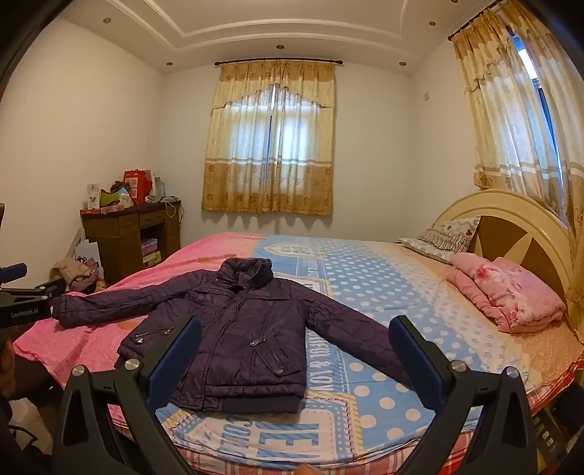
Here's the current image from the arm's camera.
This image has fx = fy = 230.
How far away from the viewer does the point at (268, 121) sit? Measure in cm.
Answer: 229.3 cm.
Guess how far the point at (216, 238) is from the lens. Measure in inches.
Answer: 57.2 in.
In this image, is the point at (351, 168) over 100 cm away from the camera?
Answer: Yes.
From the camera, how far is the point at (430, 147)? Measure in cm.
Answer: 192.8 cm.
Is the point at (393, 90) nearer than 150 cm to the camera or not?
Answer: No.
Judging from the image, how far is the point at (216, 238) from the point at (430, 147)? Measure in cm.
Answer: 224.7 cm.
